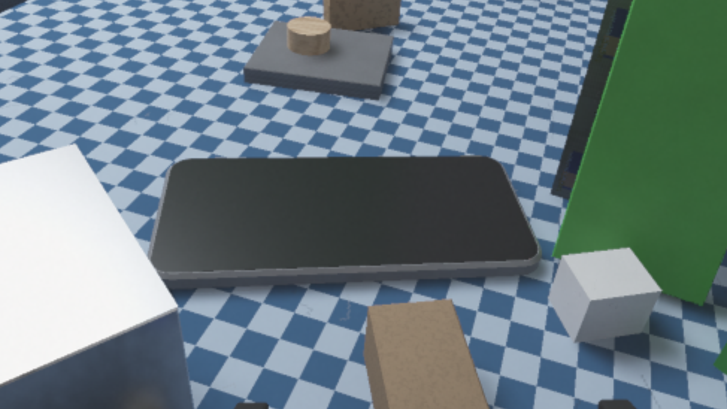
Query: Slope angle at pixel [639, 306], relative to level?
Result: Roughly 90°
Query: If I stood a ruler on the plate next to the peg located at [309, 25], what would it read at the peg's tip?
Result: Roughly 0.5 inches
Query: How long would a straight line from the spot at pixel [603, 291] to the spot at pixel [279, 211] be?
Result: Roughly 5.1 inches
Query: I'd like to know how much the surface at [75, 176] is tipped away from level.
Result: Roughly 0°
